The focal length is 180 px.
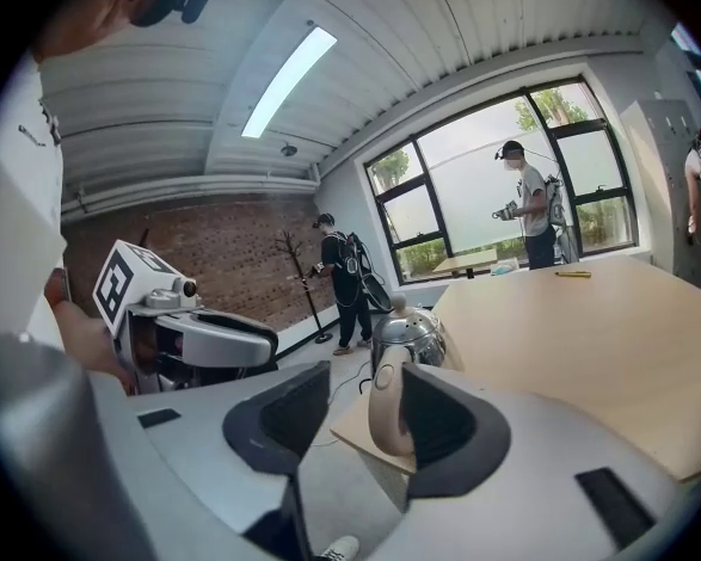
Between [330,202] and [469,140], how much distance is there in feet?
7.874

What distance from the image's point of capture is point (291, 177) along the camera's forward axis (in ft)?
9.408

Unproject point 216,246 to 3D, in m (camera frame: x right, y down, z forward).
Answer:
(-1.755, -0.432, 2.053)

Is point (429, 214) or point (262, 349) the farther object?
point (429, 214)

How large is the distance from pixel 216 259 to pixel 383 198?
2.549 metres

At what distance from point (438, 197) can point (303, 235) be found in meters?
2.221

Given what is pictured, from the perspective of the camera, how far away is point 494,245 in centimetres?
189.8

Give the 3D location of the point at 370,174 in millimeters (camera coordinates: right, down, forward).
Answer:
(319, -1738, 2678)

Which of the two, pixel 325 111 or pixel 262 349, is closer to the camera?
pixel 262 349

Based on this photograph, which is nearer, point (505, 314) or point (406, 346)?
point (406, 346)

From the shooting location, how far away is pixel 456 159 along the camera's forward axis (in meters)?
1.858

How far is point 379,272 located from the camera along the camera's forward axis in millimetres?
2901

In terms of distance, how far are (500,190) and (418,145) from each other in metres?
1.272

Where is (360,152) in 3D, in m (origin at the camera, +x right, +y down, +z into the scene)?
(0.126, -1.957, 2.383)

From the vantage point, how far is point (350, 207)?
112.45 inches

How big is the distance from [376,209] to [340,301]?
1.651 metres

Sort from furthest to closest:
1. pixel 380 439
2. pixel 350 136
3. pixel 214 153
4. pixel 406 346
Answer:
pixel 350 136 > pixel 214 153 > pixel 406 346 > pixel 380 439

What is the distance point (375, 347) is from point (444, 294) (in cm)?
73.2

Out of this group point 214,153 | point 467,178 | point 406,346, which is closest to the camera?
point 406,346

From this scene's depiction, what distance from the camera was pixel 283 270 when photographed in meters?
2.693

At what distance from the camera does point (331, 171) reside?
2.858m

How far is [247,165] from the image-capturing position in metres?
2.176

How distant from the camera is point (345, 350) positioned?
7.008 ft
